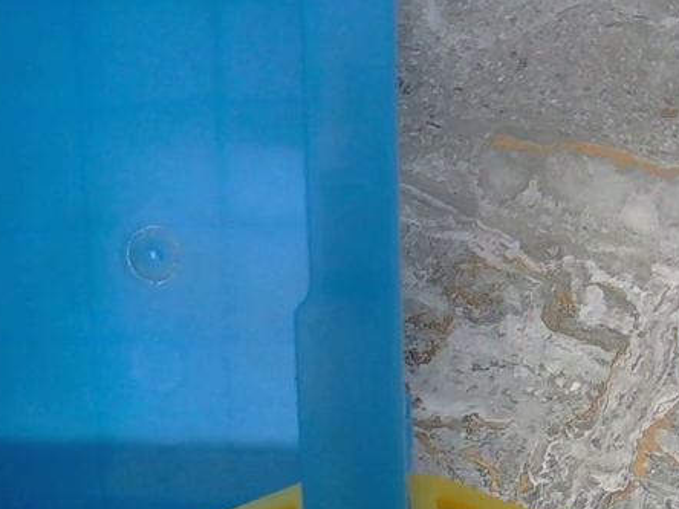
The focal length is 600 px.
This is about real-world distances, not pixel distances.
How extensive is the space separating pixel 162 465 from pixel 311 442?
134 mm

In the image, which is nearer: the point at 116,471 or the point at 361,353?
the point at 361,353

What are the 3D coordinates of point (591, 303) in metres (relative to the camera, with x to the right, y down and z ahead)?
(0.070, 0.014, 0.164)

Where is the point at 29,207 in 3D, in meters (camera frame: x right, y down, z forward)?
(-0.091, -0.014, 0.179)

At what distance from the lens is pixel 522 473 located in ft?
0.552

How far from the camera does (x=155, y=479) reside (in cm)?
17.8

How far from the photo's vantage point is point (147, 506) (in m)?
0.179

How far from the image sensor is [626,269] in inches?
6.38

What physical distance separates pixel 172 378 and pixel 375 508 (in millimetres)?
127

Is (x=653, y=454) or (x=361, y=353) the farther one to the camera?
(x=653, y=454)

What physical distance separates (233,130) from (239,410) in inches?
3.15

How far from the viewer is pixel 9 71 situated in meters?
0.178

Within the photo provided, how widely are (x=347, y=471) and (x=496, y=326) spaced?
11.5cm

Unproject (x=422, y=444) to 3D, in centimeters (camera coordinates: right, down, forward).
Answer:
(2.4, 5.6, 17.2)

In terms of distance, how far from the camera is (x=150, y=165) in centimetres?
17.3

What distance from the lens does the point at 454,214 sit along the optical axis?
168mm

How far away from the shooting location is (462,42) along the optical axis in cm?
16.6

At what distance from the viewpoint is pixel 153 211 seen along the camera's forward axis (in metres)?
0.174

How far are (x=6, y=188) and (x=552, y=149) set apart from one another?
0.158 m

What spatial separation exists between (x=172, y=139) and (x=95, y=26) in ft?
0.128
